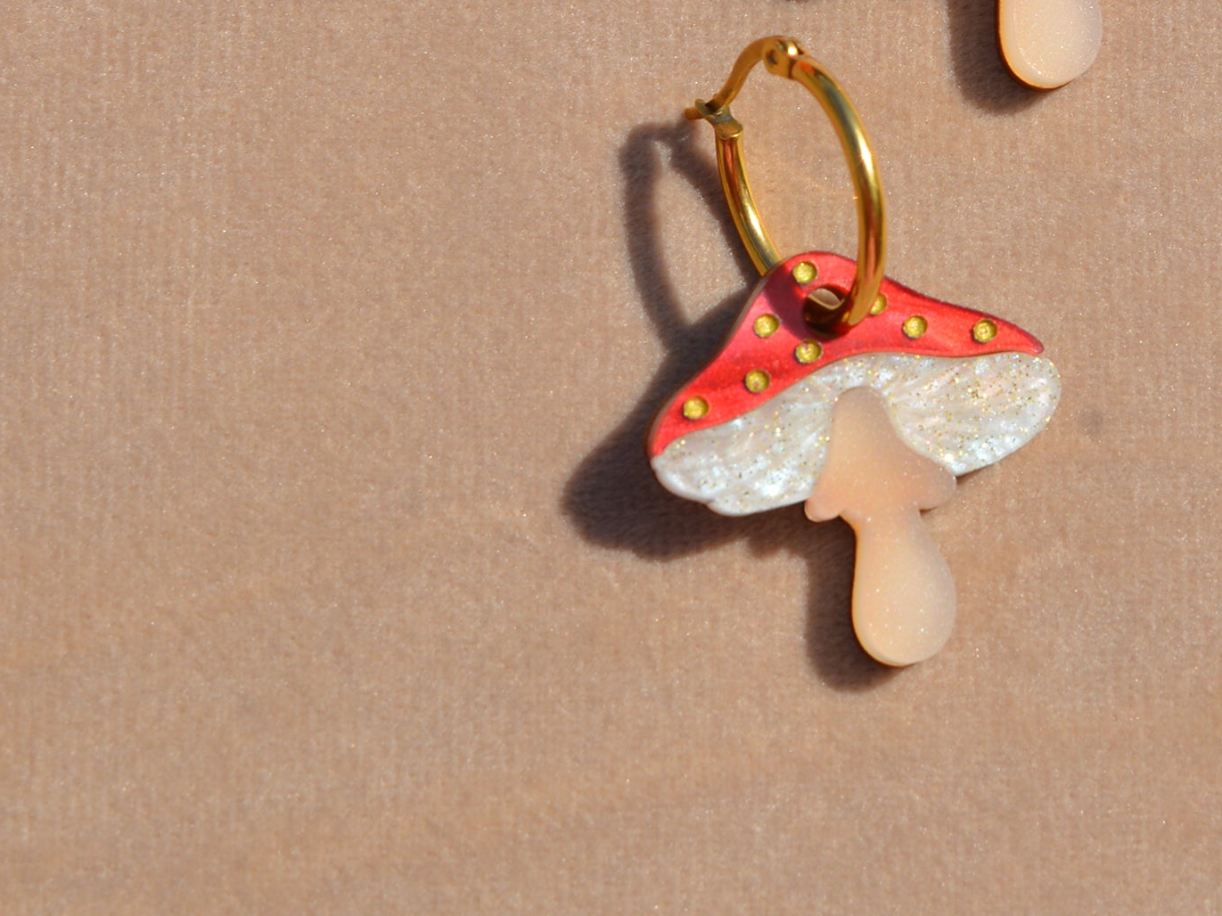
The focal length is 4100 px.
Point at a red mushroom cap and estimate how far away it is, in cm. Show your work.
Position in the image: (820, 345)
Edges: (645, 436), (1021, 326)
Size in the image = sqrt((1021 - 645)^2 + (436 - 326)^2) = 392 px
Physical size ≈ 2.9 cm
Depth = focal length * physical size / size in the image = 4100 * 2.9 / 392 = 30.3 cm
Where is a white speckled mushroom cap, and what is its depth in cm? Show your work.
Position in the image: (808, 375)
Edges: (650, 432), (1043, 352)
Size in the image = sqrt((1043 - 650)^2 + (432 - 352)^2) = 401 px
Physical size ≈ 3.0 cm
Depth = focal length * physical size / size in the image = 4100 * 3.0 / 401 = 30.7 cm
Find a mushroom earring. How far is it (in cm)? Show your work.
Position in the image: (850, 387)
Edges: (759, 38), (925, 658)
Size in the image = sqrt((925 - 759)^2 + (658 - 38)^2) = 642 px
Physical size ≈ 4.8 cm
Depth = focal length * physical size / size in the image = 4100 * 4.8 / 642 = 30.7 cm
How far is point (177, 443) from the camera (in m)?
0.310
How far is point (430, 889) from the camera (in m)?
0.304
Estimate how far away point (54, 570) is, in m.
0.308
